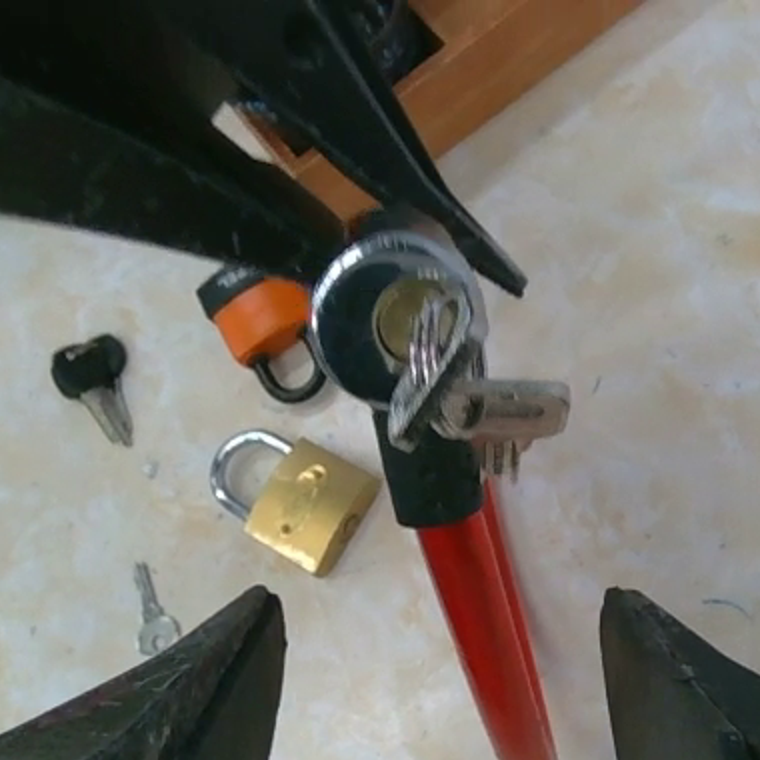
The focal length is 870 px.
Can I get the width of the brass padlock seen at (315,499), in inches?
1.8 in
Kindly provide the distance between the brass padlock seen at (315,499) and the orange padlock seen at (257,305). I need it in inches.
3.7 in
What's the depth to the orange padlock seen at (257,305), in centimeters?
38.5 cm
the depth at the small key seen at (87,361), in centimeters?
40.3 cm
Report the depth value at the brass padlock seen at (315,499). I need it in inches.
14.1 in
